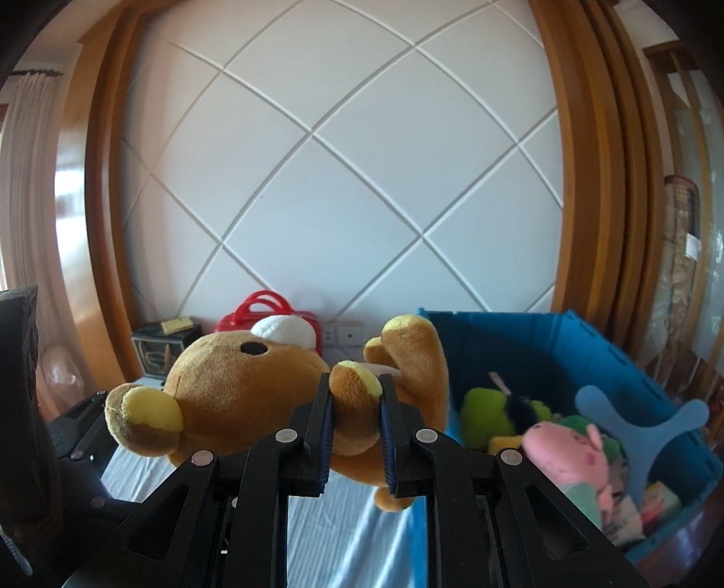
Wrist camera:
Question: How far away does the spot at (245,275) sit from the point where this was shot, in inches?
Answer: Maybe 31.7 in.

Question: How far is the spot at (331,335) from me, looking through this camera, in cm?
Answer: Close to 84.7 cm.

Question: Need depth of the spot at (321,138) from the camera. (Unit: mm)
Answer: It's roughly 653 mm from the lens.

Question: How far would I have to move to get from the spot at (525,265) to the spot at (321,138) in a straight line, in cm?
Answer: Looks like 69.8 cm.

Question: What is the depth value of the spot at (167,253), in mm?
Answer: Looks like 790 mm.

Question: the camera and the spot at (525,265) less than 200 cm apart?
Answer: yes

